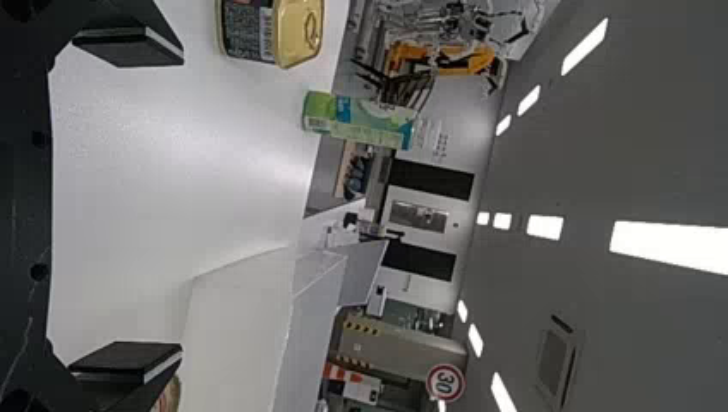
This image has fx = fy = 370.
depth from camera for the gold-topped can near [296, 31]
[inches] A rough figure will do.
Somewhere near 12 inches.
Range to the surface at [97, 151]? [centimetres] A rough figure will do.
20 centimetres or so.
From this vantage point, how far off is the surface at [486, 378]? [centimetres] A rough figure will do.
I'd say 599 centimetres.
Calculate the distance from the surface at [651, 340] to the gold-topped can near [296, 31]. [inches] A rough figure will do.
124 inches or so.
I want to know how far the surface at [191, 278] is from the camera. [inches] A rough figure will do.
13 inches from the camera.
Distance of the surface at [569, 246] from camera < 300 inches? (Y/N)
Y
